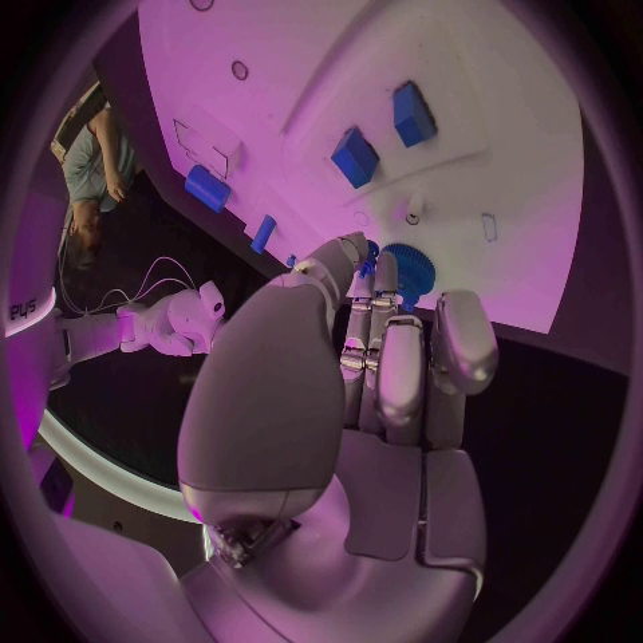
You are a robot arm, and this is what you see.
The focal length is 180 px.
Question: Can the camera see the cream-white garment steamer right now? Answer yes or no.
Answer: No.

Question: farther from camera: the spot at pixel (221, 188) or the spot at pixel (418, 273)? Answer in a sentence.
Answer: Measured from the camera, the farther of the spot at pixel (221, 188) and the spot at pixel (418, 273) is the spot at pixel (221, 188).

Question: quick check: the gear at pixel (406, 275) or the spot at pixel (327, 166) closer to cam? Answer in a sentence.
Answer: Checking the gear at pixel (406, 275) against the spot at pixel (327, 166), the one with less depth is the spot at pixel (327, 166).

